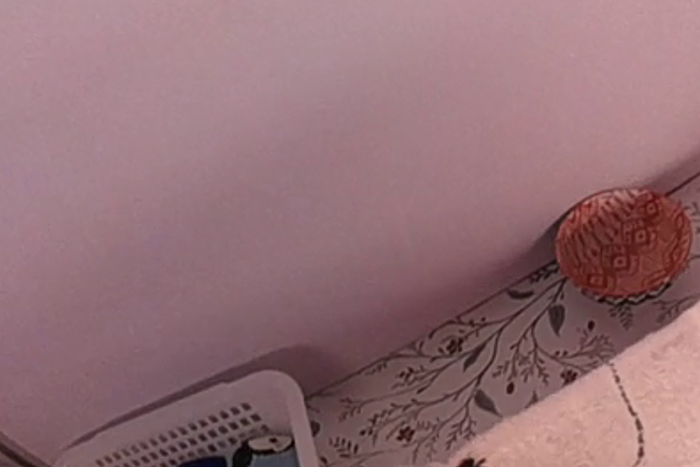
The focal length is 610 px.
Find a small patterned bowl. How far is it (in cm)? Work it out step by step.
Pixel: (624, 242)
Edges: (555, 247), (690, 247)
Size in pixels = 690 - 555 = 135 px
Physical size ~ 11.6 cm
Depth = focal length * physical size / size in pixels = 610 * 11.6 / 135 = 52.4 cm
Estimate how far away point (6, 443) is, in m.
0.421
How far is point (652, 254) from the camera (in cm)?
51.5
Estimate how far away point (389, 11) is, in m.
0.385
